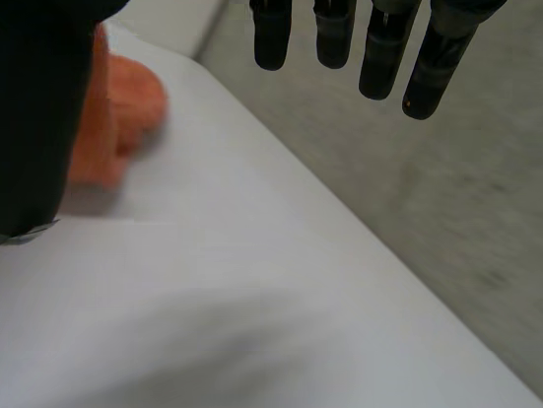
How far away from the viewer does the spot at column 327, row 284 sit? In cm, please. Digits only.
41.1

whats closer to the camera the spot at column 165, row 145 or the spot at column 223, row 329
spot at column 223, row 329

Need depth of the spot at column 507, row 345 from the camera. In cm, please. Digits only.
51.4

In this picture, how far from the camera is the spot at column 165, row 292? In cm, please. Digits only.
27.3

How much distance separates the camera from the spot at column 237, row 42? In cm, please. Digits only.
85.3

